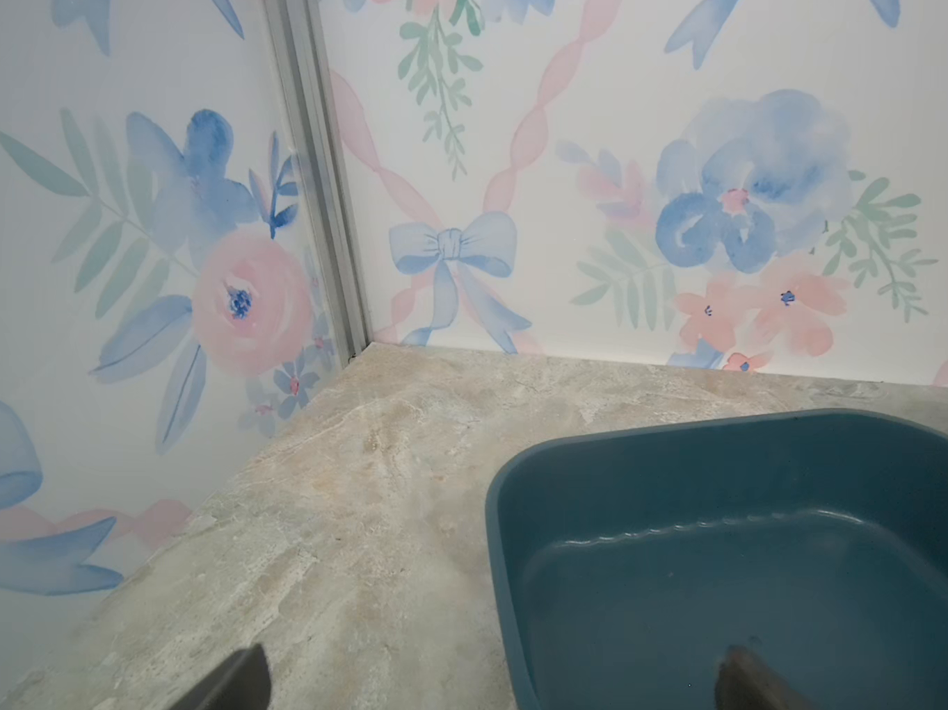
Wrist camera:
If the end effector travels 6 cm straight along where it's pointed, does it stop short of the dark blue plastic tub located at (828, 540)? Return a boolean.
true
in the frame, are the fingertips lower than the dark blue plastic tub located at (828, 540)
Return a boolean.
true
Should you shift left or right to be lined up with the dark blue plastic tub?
right
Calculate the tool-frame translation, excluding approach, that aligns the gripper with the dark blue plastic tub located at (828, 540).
right: 19.5 cm, then down: 9.7 cm
